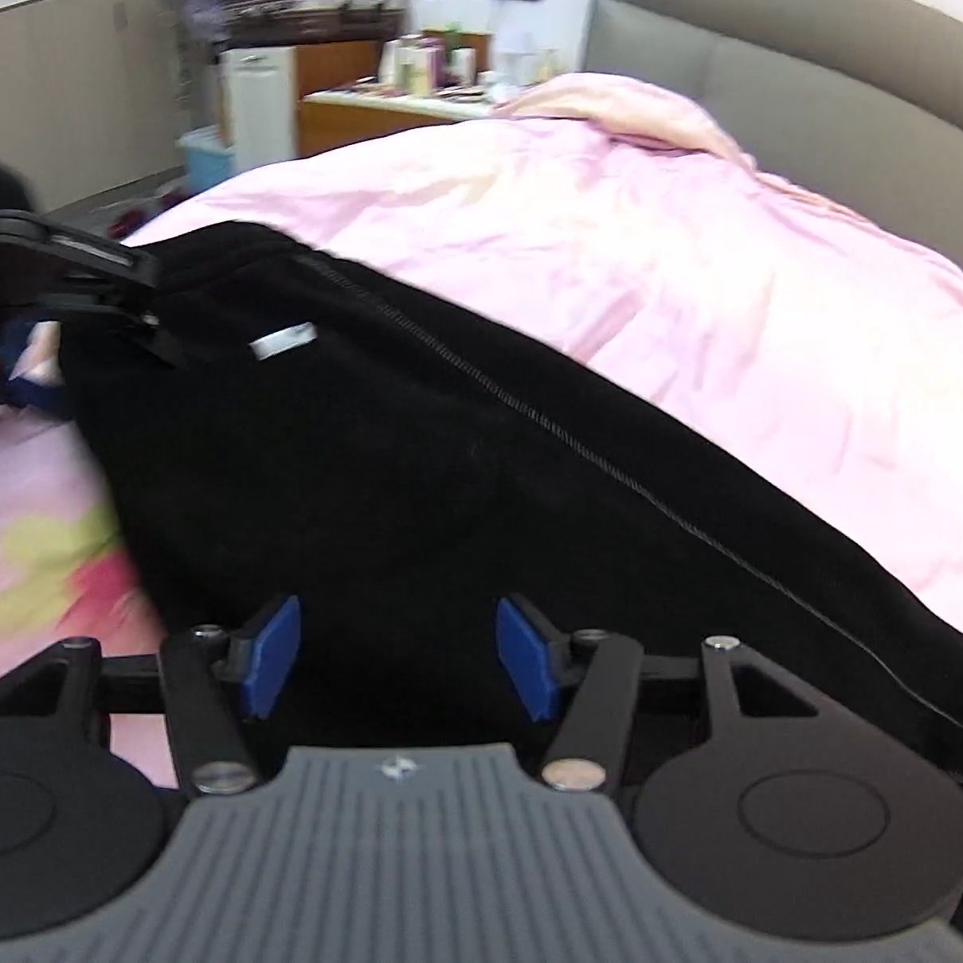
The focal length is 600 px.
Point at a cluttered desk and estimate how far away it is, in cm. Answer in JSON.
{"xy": [408, 88], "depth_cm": 129.2}
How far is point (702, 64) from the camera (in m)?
0.86
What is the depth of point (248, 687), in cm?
8.1
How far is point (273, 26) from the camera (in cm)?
138.4
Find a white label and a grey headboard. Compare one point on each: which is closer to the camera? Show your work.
White label: pixel (284, 342), depth ~ 30.6 cm
Grey headboard: pixel (806, 88), depth ~ 73.8 cm
Compare the depths: 30.6 < 73.8
Closer: white label
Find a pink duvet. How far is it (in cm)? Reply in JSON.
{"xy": [686, 263], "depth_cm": 44.3}
